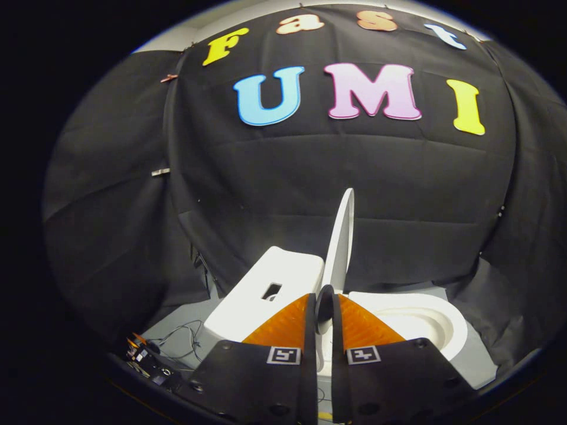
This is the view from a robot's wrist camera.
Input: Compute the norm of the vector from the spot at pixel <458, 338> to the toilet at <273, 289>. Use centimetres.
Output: 52.6 centimetres.
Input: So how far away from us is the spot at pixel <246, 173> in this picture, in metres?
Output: 0.884 metres.
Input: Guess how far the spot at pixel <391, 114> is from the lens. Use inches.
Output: 22.2 inches.
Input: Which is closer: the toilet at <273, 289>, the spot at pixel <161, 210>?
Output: The toilet at <273, 289>.
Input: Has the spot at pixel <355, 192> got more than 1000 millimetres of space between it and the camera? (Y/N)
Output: N.
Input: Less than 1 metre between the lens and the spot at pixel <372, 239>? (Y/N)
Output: Y.
